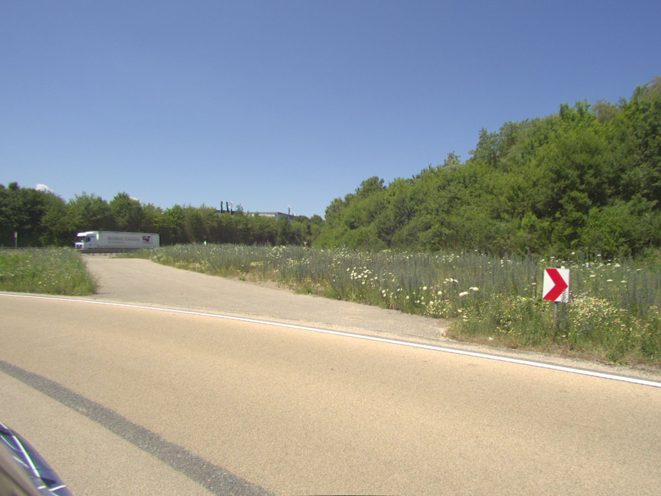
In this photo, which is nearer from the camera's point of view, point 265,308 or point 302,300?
point 265,308

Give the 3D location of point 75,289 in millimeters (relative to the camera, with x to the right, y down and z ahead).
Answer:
(-8206, 1311, 13766)

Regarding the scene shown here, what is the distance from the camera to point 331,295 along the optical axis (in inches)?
471

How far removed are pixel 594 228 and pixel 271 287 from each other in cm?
2272

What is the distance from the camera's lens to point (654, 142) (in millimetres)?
25760

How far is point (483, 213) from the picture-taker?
37.8 metres

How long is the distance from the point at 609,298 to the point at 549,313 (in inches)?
64.2

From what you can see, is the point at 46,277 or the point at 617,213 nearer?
the point at 46,277

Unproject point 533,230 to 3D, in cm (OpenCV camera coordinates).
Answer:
(1634, -135, 3233)

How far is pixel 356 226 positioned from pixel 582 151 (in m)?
34.1

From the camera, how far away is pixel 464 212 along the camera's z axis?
3982cm

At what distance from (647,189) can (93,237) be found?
275 feet

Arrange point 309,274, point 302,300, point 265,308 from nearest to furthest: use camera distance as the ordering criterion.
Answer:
point 265,308, point 302,300, point 309,274

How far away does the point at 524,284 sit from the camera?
27.0 feet

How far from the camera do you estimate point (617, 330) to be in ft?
19.6

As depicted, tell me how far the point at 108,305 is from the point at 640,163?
3221 cm

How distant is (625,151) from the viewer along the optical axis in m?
27.6

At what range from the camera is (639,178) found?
2626cm

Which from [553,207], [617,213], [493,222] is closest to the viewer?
[617,213]

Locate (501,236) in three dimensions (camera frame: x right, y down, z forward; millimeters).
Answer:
(14249, -907, 33618)

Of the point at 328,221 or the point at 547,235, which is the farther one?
the point at 328,221

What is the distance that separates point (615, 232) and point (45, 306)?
29220mm

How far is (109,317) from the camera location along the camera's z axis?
915cm
